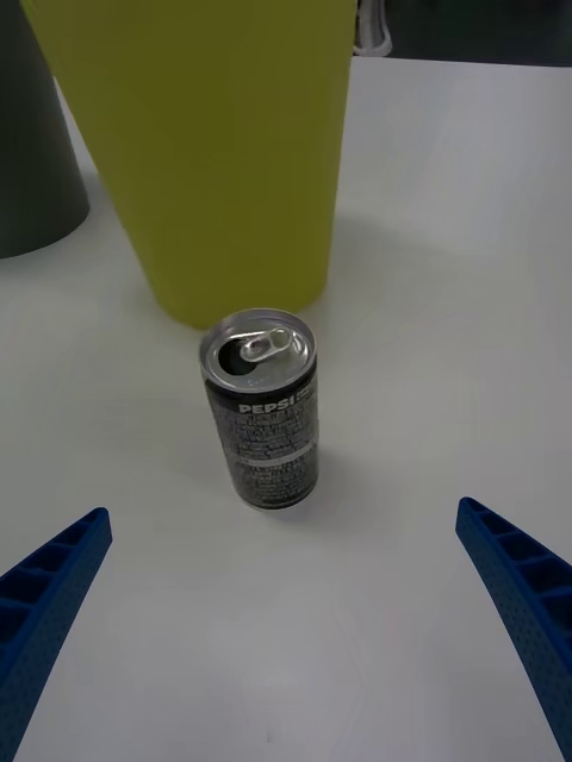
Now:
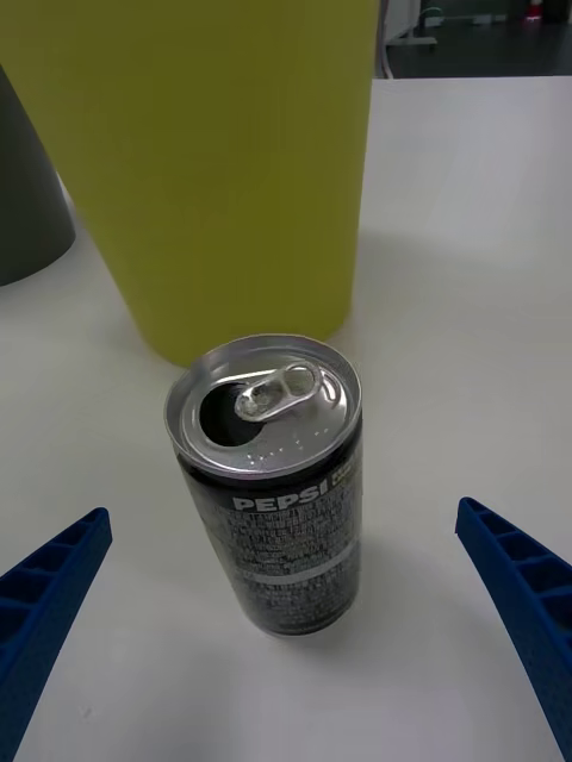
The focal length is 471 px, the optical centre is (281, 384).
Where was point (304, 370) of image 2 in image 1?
[282, 332]
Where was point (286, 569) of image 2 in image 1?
[268, 455]
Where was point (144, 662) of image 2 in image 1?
[172, 525]
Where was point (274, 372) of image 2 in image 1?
[264, 333]
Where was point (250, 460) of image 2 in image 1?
[249, 383]
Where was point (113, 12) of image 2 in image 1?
[159, 79]
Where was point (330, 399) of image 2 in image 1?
[298, 350]
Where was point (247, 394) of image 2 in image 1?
[247, 346]
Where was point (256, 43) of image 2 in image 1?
[257, 98]
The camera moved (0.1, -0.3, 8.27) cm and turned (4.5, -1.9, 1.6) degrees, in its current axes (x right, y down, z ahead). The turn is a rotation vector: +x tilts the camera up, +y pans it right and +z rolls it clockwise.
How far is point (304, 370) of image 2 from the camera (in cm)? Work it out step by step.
In image 1: (282, 332)
Lens distortion: small
With the camera's turn undone = (282, 332) rotated by (-4.5, 1.9, -1.6) degrees = (297, 369)
Parallax in x = 297 - 304 = -7 px, too small to triangulate
Depth by eye: about 12.9 cm
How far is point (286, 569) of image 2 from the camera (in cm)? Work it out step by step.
In image 1: (268, 455)
Lens distortion: small
With the camera's turn undone = (268, 455) rotated by (-4.5, 1.9, -1.6) degrees = (286, 493)
Parallax in y = 493 - 569 = -76 px
Pixels from centre = 493 - 384 = 109 px
Depth = (focal length * move down - pixels from centre * move ahead) / parallax = (471 * (-0.3) - 109 * 8.27) / (-76) = (-141.3 - 901.43) / (-76) = -1042.73 / (-76) = 13.7 cm
